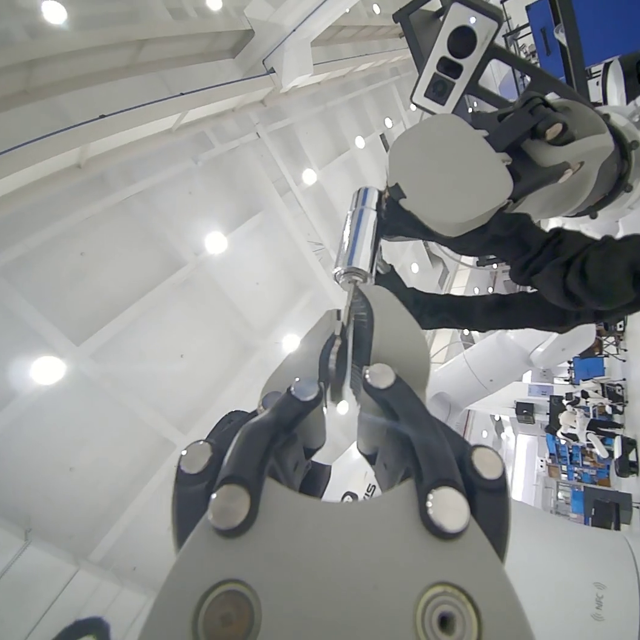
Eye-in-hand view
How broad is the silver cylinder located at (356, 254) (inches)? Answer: Approximately 0.6 inches.
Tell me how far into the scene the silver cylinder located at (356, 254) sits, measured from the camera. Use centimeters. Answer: Approximately 12.5 centimeters.
